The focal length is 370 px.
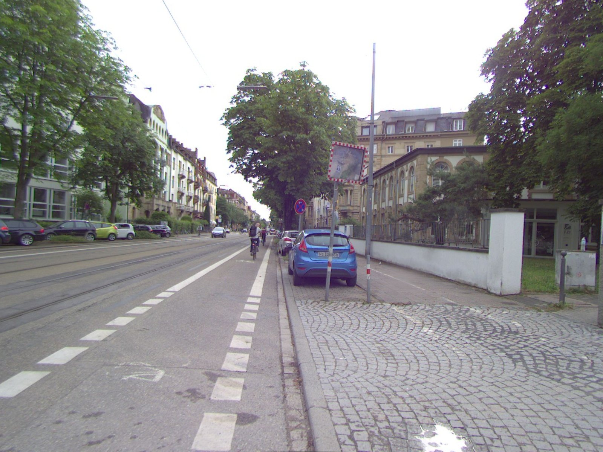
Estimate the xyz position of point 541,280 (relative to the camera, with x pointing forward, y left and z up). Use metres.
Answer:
(9.87, -6.41, -1.40)

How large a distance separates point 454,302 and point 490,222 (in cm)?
254

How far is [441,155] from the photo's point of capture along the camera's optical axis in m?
28.9

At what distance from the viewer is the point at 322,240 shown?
942cm

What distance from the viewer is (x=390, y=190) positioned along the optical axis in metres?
36.8

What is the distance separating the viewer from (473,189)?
21.1 m

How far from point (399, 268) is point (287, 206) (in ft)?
76.9

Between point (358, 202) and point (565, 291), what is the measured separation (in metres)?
40.9

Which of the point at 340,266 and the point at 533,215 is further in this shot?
the point at 533,215

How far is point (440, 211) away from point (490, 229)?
14.4m

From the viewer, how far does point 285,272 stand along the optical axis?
12244 mm

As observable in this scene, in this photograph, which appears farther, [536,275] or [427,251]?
[427,251]

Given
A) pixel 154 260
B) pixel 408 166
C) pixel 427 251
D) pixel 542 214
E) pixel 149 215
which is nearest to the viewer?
pixel 427 251

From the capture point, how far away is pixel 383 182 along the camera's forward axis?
4005cm

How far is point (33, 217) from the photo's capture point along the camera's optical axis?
32.6 m

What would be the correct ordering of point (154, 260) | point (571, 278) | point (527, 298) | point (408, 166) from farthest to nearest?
1. point (408, 166)
2. point (154, 260)
3. point (571, 278)
4. point (527, 298)

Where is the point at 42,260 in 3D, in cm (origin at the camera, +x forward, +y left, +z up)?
(1163, 807, -104)

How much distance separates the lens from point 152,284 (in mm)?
8283

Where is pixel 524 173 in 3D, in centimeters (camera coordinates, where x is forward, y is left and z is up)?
(1844, -1113, 252)

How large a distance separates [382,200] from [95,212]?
31730 mm

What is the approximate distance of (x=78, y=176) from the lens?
33.8m

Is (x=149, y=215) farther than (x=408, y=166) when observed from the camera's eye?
Yes

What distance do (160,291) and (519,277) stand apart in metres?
9.35
